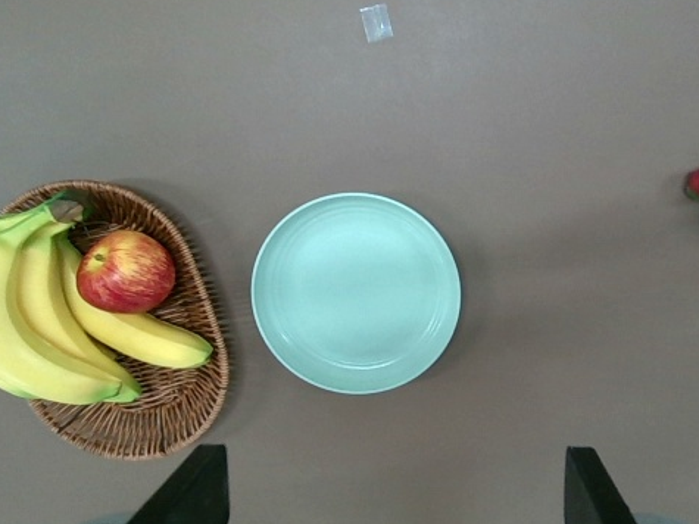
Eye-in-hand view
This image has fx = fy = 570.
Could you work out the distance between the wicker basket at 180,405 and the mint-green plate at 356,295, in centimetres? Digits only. 21.3
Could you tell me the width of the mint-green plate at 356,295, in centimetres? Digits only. 19.7
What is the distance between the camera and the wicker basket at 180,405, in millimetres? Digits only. 571
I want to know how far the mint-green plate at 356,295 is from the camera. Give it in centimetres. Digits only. 55.8
